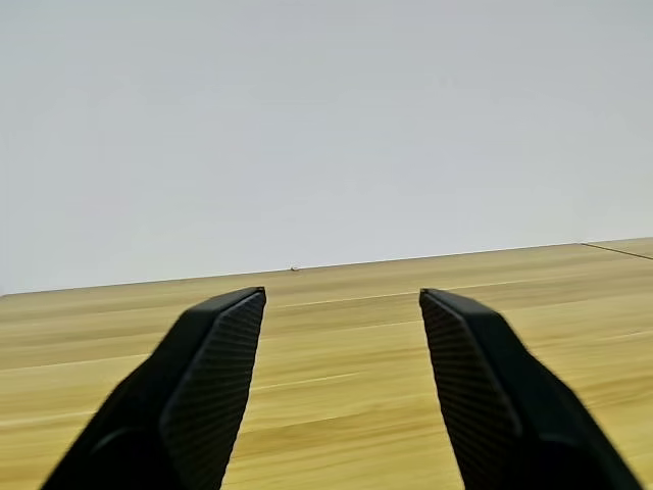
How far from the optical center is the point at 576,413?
0.052m

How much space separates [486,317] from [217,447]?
0.068 meters

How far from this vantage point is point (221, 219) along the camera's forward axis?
0.731m

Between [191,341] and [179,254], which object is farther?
[179,254]

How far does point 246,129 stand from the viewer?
679 mm

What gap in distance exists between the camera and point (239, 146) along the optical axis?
68.7cm

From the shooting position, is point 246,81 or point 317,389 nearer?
point 317,389

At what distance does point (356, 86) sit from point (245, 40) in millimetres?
245

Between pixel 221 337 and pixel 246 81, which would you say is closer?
pixel 221 337

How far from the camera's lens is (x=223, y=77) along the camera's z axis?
641 millimetres

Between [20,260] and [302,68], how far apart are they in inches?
30.05

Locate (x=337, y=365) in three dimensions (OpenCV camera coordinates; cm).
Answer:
(0.9, 13.9, 42.2)

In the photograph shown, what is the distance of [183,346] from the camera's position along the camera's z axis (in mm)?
63

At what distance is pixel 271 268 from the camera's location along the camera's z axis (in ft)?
2.672

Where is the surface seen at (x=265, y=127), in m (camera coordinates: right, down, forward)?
(-0.144, -0.303, 0.683)

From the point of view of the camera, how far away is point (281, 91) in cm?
66.6

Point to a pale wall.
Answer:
(327, 121)

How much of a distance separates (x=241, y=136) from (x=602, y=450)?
747mm
